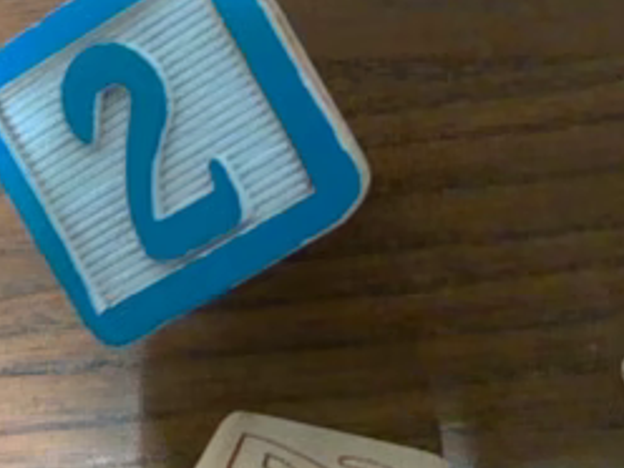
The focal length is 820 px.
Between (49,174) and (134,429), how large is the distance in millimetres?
46

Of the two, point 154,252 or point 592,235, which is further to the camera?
point 592,235

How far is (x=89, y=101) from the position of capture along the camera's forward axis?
74 mm

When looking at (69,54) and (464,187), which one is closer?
(69,54)

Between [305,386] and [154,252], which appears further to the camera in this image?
[305,386]

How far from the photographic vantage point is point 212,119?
0.240 feet

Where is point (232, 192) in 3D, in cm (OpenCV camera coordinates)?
(-0.7, -0.4, 7.4)

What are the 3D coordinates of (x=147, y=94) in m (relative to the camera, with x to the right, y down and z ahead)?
(-0.015, -0.012, 0.073)

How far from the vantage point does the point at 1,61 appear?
74mm

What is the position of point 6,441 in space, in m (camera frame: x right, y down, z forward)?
(-0.042, 0.029, 0.110)

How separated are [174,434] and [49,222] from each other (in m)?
0.043

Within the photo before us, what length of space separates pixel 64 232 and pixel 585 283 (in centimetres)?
6.3

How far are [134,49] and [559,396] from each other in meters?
0.067

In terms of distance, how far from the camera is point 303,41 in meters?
0.102

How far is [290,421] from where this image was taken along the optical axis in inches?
4.17

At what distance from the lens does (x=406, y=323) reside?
0.341 feet

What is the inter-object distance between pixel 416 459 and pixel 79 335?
0.154 ft

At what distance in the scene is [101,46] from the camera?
0.239ft

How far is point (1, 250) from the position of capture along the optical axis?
0.107m

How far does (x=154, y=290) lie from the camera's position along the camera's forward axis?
0.246ft
